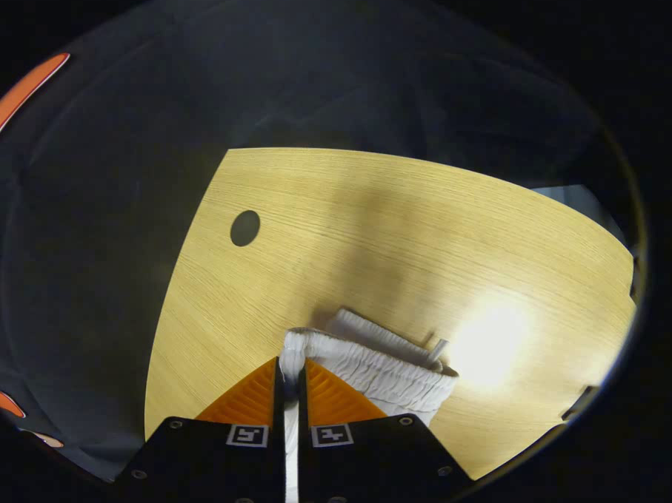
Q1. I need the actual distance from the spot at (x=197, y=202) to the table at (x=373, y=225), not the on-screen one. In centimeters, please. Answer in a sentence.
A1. A straight line from the spot at (x=197, y=202) to the table at (x=373, y=225) would be 30.4 cm long.

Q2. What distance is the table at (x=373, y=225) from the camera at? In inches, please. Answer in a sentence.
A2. Relative to the camera, the table at (x=373, y=225) sits at a depth of 9.6 in.

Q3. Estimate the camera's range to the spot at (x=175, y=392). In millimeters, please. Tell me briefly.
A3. The spot at (x=175, y=392) sits 281 mm from the camera.

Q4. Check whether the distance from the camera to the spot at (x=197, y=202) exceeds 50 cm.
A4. No.

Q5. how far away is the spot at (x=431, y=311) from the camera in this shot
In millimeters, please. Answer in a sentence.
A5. In camera coordinates, the spot at (x=431, y=311) has a depth of 201 mm.

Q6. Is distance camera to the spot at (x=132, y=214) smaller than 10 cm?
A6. No.

